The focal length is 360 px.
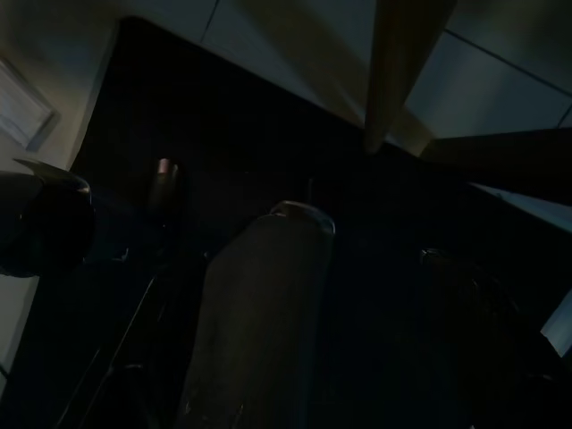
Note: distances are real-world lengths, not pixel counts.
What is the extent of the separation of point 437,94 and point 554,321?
42.2cm

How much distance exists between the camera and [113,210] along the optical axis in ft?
1.347

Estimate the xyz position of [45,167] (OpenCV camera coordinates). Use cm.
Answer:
(-23.1, -4.0, 34.6)

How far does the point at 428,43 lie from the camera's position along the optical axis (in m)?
0.238

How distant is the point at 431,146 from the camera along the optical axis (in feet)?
1.770

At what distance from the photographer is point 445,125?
553 millimetres

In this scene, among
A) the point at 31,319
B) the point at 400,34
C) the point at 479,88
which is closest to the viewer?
the point at 400,34

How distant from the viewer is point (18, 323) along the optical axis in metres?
0.675

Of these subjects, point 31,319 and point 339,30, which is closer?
point 339,30

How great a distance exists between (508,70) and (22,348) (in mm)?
958

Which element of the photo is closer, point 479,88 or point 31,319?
point 479,88

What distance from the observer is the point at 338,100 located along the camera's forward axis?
564 millimetres

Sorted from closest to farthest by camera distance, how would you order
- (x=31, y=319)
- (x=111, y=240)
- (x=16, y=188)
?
(x=16, y=188) < (x=111, y=240) < (x=31, y=319)

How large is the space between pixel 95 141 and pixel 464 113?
1.953 feet

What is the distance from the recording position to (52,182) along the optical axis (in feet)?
1.078

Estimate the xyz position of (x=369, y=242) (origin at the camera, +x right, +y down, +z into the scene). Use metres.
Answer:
(0.136, 0.054, 0.595)

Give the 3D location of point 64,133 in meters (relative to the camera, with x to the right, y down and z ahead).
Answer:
(-0.375, -0.128, 0.611)

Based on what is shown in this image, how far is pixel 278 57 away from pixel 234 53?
0.071 m

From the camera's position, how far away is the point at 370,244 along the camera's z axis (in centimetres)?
59.5

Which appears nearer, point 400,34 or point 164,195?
point 400,34

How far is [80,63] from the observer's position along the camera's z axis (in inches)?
23.34

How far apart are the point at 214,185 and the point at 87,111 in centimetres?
24.6

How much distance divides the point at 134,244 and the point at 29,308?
1.150 ft
